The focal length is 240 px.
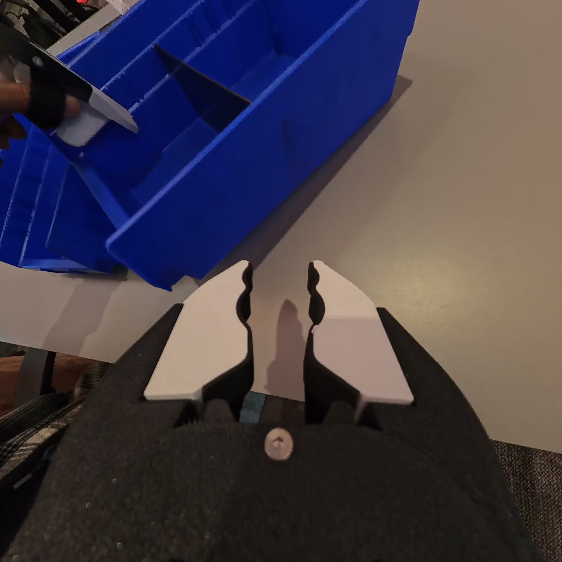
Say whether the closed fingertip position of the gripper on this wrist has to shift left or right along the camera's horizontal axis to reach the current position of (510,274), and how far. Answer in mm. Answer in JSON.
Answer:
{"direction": "right", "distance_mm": 172}

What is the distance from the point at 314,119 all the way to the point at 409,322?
177mm

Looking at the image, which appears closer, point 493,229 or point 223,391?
point 223,391

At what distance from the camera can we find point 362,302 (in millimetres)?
96

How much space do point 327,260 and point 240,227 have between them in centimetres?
9.1

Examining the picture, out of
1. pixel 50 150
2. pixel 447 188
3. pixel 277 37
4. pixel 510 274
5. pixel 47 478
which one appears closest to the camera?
pixel 47 478

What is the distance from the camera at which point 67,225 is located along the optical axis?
0.885 ft

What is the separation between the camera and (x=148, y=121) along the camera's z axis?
270mm

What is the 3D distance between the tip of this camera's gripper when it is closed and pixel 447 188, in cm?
17.0

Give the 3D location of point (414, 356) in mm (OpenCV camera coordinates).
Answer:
(41, 24, 73)

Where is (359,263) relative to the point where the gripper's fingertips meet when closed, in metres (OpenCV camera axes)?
(0.074, -0.007, 0.078)

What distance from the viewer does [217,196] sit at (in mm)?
164

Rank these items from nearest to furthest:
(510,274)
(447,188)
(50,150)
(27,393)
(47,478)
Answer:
(47,478), (510,274), (447,188), (50,150), (27,393)

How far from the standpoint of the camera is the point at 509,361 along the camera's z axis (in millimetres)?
169

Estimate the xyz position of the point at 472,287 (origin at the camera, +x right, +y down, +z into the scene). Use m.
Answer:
(0.150, 0.005, 0.184)

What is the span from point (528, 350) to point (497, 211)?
0.105 meters

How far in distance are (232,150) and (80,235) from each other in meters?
0.255

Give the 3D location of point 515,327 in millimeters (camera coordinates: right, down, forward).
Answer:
(170, 34, 170)

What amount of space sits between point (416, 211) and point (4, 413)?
3.646ft

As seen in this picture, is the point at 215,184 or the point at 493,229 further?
the point at 493,229

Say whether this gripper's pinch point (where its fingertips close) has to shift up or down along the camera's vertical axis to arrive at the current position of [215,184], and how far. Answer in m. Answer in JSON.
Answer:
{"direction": "up", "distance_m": 0.054}

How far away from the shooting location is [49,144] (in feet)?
1.336

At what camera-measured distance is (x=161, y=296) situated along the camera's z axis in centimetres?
31.6

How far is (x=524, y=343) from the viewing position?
0.167 meters

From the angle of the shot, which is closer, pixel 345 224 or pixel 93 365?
pixel 345 224

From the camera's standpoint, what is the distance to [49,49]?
2.036 feet

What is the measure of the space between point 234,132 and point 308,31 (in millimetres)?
217
